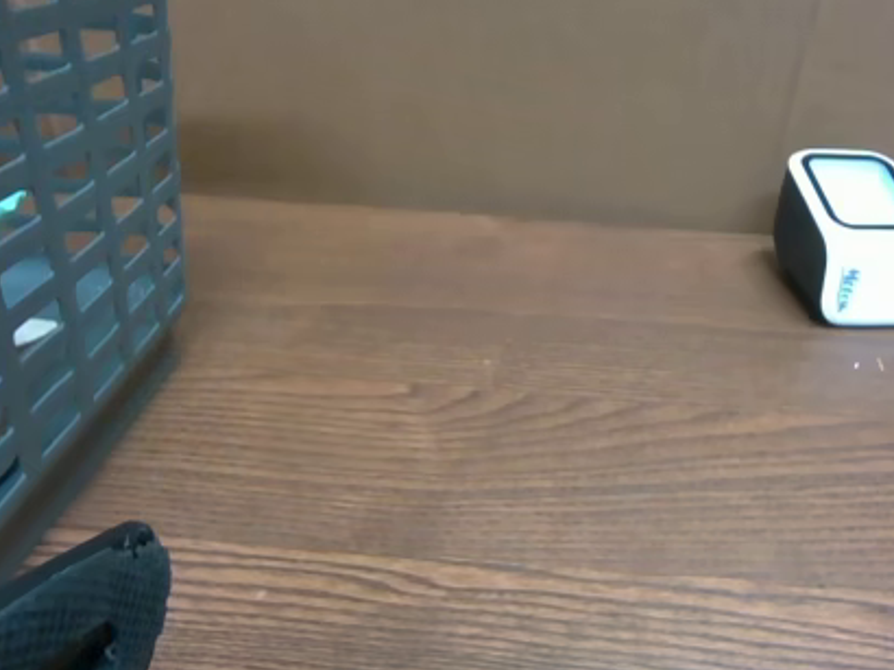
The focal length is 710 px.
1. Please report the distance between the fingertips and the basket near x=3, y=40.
247 mm
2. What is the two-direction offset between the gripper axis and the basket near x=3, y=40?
171 mm to the left, 52 mm up
